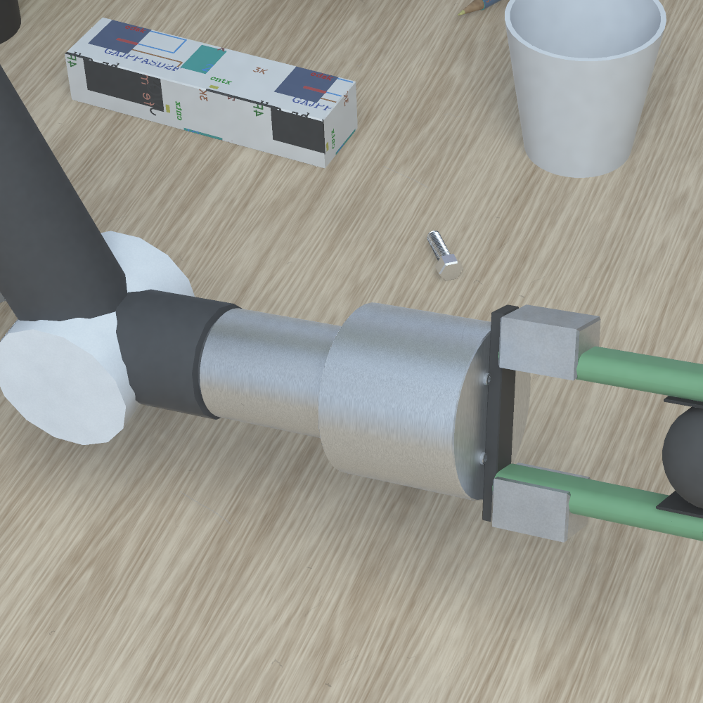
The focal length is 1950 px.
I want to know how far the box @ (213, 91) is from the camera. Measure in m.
1.149

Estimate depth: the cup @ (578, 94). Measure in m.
1.083

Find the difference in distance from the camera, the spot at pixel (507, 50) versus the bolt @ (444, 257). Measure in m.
0.169

